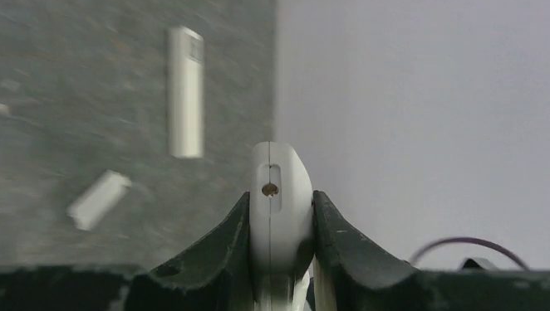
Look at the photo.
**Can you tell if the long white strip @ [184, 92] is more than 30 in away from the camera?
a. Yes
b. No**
b

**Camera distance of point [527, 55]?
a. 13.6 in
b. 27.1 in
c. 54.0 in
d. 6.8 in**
b

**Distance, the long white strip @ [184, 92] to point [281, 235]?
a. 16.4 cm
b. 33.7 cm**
b

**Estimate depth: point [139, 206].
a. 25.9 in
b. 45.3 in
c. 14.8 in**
c

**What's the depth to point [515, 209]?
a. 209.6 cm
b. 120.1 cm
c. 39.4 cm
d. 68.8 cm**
d

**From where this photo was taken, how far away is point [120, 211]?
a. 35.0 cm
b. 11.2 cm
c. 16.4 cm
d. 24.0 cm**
a

